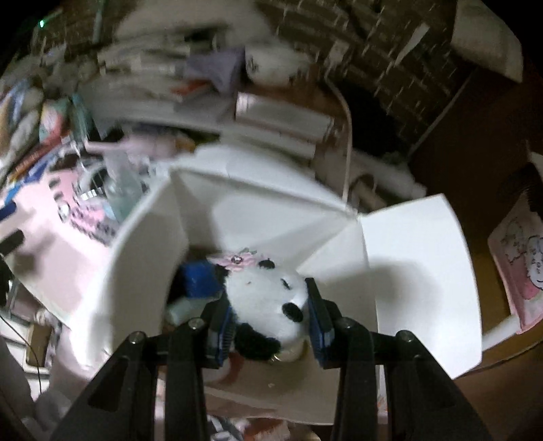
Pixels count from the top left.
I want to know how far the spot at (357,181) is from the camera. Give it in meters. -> 0.304 meters
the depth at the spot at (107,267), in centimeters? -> 8.8 centimeters
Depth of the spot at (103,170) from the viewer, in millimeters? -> 238 millimeters
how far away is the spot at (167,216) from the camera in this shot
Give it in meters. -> 0.144 meters
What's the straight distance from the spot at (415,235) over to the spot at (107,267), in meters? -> 0.194 meters
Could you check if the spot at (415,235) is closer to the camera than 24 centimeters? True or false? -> true
